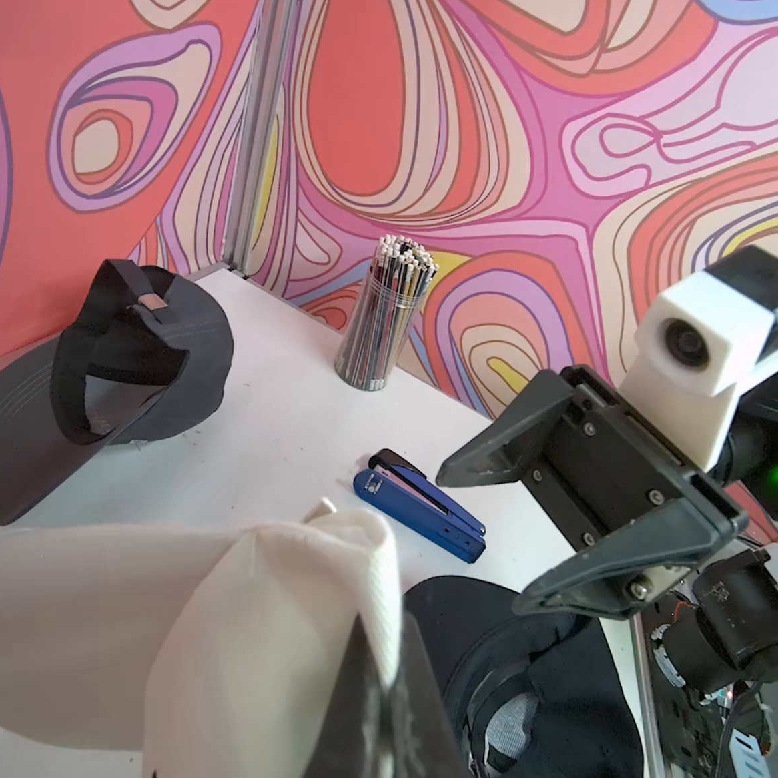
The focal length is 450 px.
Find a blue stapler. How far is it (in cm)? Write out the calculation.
Pixel: (392, 485)
Edges: (367, 469), (484, 540)
Apparent span = sqrt((484 - 367)^2 + (540 - 469)^2) = 137 px
Actual span: about 14.3 cm
Distance from the camera = focal length * actual span / apparent span = 450 * 14.3 / 137 = 47.0 cm
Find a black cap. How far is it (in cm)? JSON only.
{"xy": [125, 379], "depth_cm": 48.3}
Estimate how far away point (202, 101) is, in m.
0.593
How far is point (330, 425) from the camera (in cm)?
56.6
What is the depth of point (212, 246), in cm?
75.4
